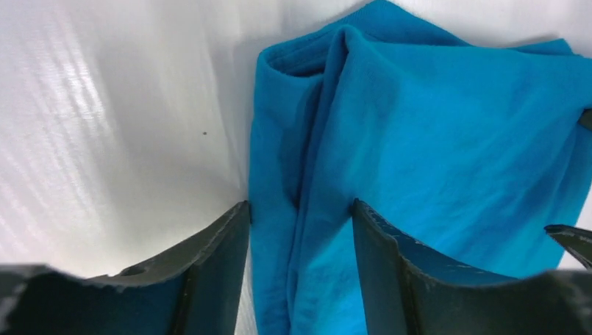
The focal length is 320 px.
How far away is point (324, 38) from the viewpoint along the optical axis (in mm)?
123

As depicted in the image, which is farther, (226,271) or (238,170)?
(238,170)

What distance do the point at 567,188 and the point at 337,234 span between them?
7.79 inches

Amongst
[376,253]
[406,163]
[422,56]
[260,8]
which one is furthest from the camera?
[406,163]

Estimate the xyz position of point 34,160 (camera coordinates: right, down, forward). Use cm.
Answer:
(-8.9, -0.2, 11.0)

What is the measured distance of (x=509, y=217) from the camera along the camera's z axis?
21.4 cm

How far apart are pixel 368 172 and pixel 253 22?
7.9cm

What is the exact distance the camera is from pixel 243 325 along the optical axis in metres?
0.18

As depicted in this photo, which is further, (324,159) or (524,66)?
(524,66)

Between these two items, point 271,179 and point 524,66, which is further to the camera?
point 524,66

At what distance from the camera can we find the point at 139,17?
0.10m

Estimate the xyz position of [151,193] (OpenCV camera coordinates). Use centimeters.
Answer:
(-5.9, 1.1, 13.0)

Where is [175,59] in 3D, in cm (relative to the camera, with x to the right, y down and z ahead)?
(-4.2, -3.8, 11.2)

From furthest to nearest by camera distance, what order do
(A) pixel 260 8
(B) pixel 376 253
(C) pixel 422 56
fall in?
(C) pixel 422 56 > (A) pixel 260 8 > (B) pixel 376 253

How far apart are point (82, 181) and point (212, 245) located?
6.4 centimetres

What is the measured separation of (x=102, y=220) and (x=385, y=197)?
12.6 centimetres

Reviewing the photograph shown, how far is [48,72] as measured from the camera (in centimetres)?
10.1

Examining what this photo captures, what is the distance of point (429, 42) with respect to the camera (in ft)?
0.47

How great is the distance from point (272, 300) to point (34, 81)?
13.6 cm

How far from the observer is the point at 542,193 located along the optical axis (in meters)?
0.21

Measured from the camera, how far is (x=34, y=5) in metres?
0.09

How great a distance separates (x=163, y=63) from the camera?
11.1cm

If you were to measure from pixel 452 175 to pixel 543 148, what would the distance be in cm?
7.7
